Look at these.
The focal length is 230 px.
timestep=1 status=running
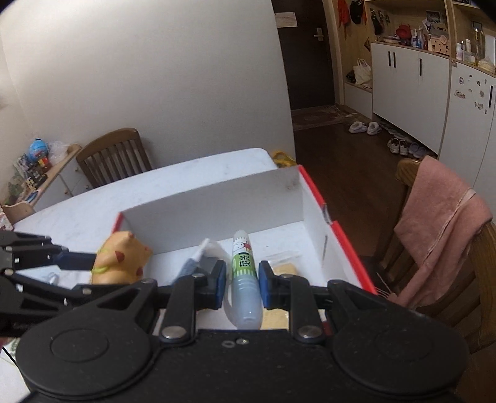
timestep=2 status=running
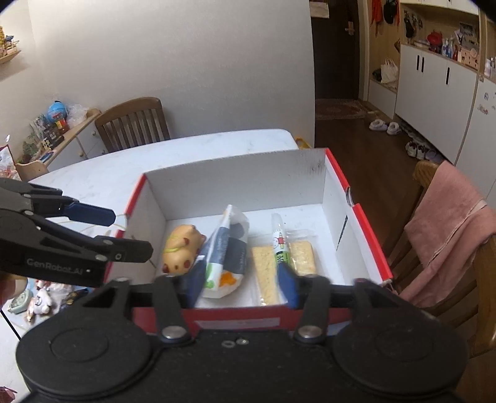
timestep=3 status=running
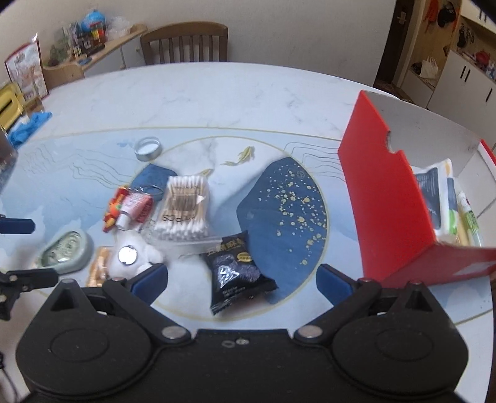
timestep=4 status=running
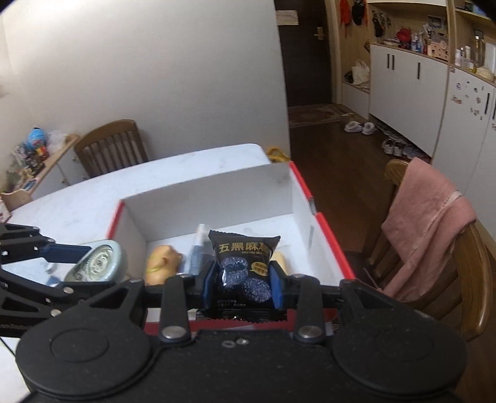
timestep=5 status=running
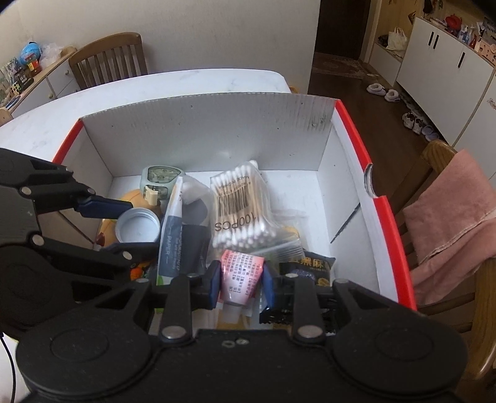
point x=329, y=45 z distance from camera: 82.7 inches
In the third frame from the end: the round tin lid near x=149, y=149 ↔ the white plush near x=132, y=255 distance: 6.9 inches
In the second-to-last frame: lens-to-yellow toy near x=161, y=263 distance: 12.3 inches
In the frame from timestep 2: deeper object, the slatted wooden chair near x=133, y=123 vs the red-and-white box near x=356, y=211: The slatted wooden chair
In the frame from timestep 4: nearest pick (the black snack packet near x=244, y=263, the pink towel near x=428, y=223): The black snack packet
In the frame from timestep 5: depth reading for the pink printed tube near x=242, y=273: 5.2 inches
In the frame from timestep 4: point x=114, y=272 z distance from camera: 6.5 inches
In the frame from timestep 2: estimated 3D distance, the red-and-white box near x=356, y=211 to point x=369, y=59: 117.9 inches
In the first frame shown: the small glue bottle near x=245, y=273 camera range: 5.1 inches
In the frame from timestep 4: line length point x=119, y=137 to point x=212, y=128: 21.8 inches
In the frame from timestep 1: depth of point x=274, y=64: 42.0 inches
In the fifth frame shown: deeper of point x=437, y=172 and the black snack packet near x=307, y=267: Point x=437, y=172
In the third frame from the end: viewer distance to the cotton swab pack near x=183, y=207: 9.1 inches
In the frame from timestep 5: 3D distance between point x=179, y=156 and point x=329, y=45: 113.6 inches
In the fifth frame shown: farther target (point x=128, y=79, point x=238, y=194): Point x=128, y=79
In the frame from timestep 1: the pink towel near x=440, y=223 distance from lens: 13.1 inches
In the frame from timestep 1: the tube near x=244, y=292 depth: 4.7 inches
